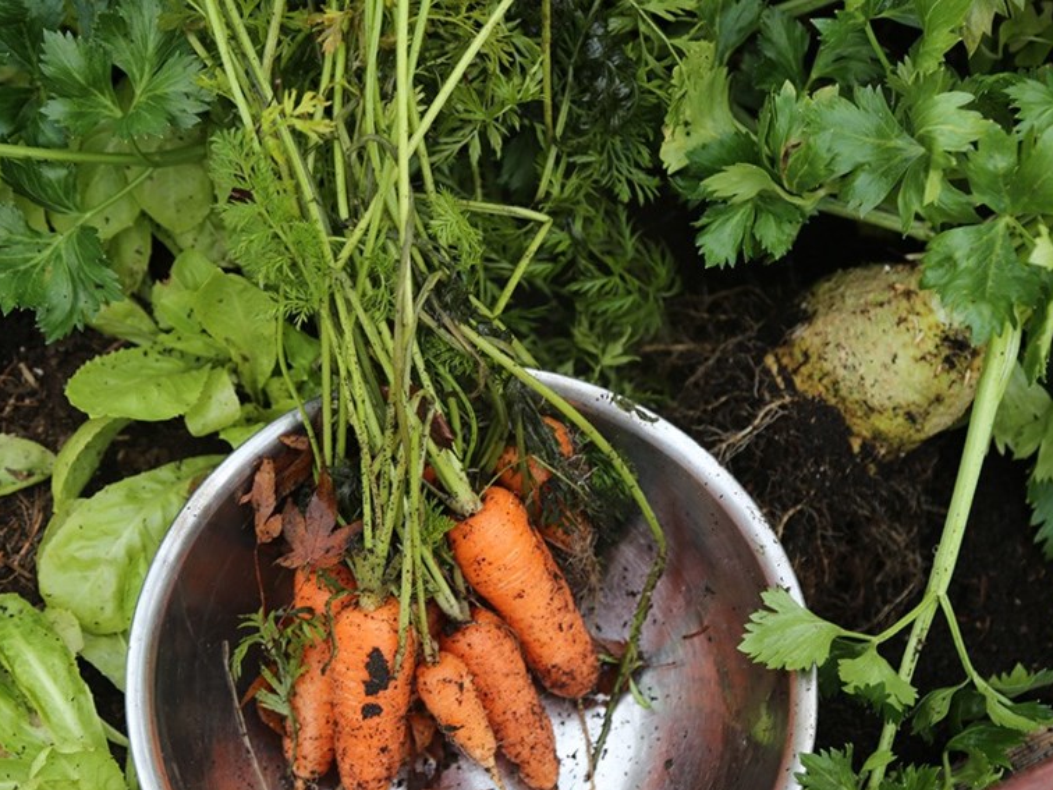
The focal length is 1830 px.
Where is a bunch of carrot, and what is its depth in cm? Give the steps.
Location: (435, 652)
Edge pixels: (284, 736), (560, 569)
Size in pixels = √((560 - 284)² + (736 - 569)²) = 323 px
Physical size ≈ 11.3 cm
Depth = focal length × physical size / size in pixels = 1830 × 11.3 / 323 = 64.0 cm
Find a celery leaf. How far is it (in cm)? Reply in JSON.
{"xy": [35, 269], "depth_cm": 63.1}
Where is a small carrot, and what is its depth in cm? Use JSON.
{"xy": [371, 702], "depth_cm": 63.0}
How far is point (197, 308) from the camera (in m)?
0.68
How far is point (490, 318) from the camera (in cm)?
61.9
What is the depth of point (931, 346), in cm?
66.9
